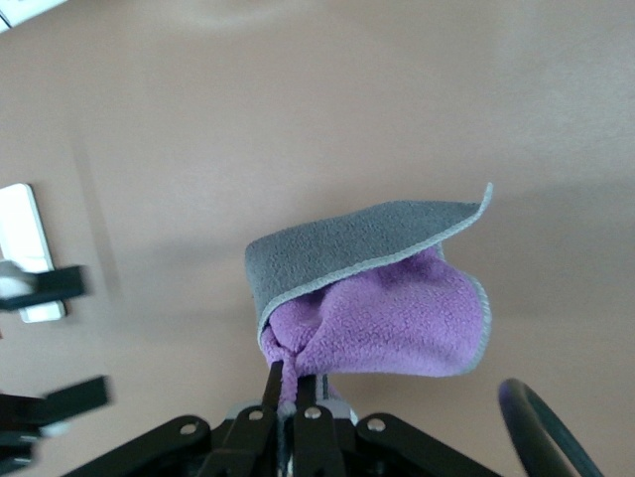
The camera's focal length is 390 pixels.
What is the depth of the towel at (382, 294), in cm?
16.1
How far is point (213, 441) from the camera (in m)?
0.112
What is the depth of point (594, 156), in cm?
36.1
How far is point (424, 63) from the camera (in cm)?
39.8
